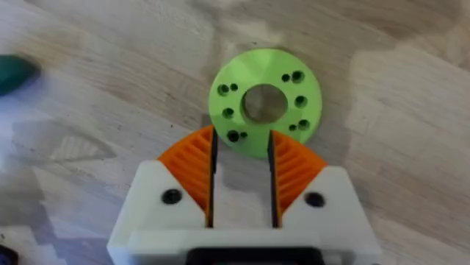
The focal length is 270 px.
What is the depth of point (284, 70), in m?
0.20
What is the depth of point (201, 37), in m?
0.22
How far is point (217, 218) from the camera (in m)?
0.27
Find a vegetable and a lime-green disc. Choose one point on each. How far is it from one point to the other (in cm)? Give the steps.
Vegetable: at (11, 73), depth ≈ 22.7 cm
Lime-green disc: at (265, 66), depth ≈ 20.6 cm
Difference in the image plane ≈ 21.3 cm
Depth difference = 22.7 - 20.6 = 2.1 cm
Total distance = sqrt(difference in the image plane^2 + depth difference^2) = sqrt(21.3^2 + 2.1^2) = 21.4 cm
